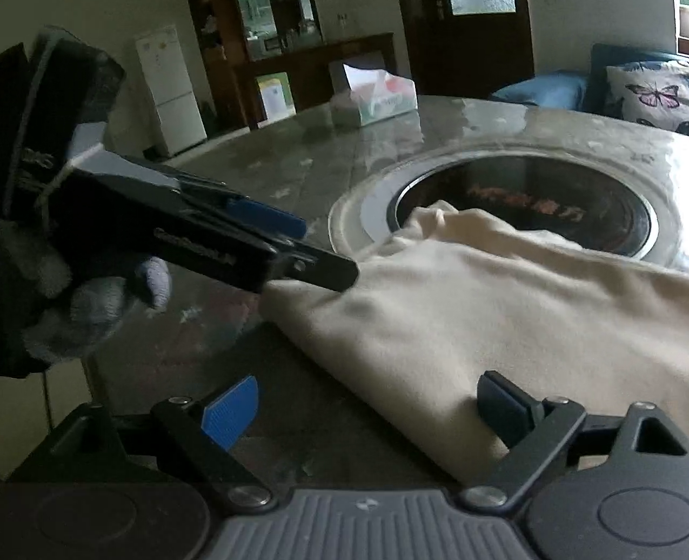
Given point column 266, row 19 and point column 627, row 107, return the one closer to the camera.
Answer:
point column 627, row 107
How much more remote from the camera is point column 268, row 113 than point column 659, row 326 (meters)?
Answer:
approximately 4.038 metres
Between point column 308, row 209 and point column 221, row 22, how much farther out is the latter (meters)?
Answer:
approximately 3.201 metres
